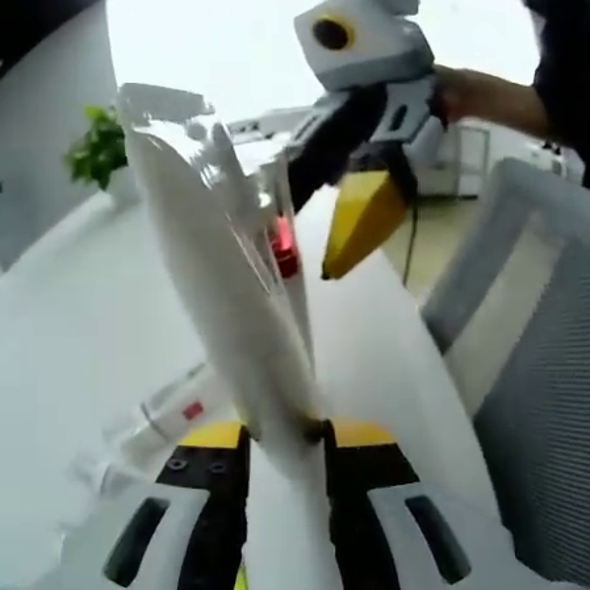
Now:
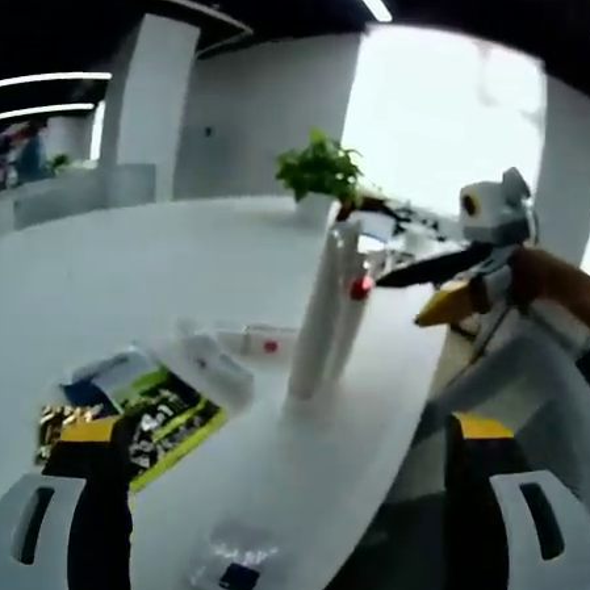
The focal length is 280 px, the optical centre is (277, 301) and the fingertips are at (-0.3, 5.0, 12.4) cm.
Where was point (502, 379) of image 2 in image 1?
[504, 241]
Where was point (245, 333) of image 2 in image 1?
[148, 423]
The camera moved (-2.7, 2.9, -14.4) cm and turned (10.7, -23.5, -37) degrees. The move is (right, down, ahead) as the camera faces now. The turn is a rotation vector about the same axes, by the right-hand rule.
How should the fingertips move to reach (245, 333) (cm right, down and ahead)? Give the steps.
In image 1: (148, 423)
Lens distortion: large, but it mostly cancels out here
With the camera's turn undone = (148, 423) rotated by (-10.7, 23.5, 37) degrees = (202, 401)
Shift in y = 401 - 333 = 68 px
Pixels from centre = 401 - 301 = 100 px
Depth = (focal length × move down - pixels from centre × move ahead) / shift = (280 × 2.9 - 100 × (-14.4)) / 68 = (812 - (-1440)) / 68 = 2252 / 68 = 33.1 cm
Right of the camera = (x - centre x) × depth / focal length = (245 - 277) × 33.1 / 280 = -3.8 cm
Down from the camera = (y - centre y) × depth / focal length = (333 - 301) × 33.1 / 280 = 3.8 cm
From the fingertips = (right, down, depth) - fingertips = (-3.8, 3.8, 33.1) - (-0.3, 5.0, 12.4) = (-3.5, -1.2, 20.7) cm
Between the fingers? no
